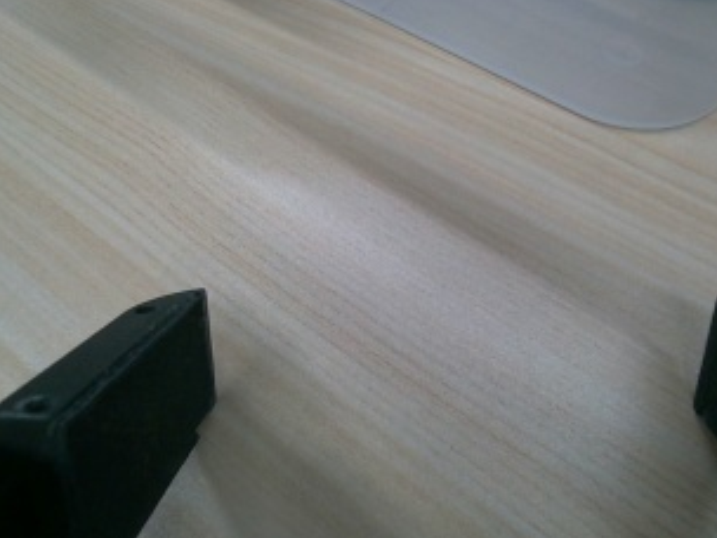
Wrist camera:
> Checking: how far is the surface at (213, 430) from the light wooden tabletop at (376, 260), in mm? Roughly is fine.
46mm.
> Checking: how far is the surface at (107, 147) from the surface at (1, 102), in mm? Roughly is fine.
35mm.
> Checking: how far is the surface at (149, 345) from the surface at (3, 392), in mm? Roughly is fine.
55mm.
